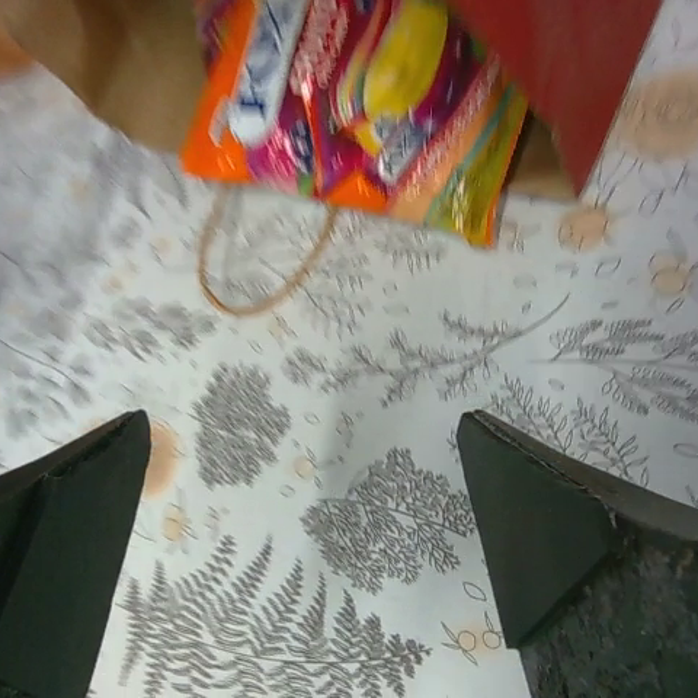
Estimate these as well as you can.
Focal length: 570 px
How much lateral travel brings the tool tip in line with the thin loop handle at <261, 268>?
Left by 0.9in.

What's the approach-axis offset to the thin loop handle at <261, 268> from the fingertips?
5.9in.

